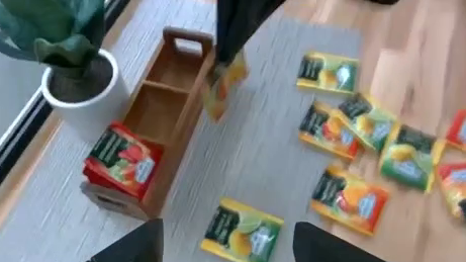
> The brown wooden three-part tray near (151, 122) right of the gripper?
No
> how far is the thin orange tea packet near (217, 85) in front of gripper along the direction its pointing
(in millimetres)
I'd say 197mm.
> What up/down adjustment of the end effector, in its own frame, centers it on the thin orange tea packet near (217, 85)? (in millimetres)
Go 36mm up.
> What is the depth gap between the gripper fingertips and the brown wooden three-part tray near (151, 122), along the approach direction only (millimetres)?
338mm in the pointing direction.
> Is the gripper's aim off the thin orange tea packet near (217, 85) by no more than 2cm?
No
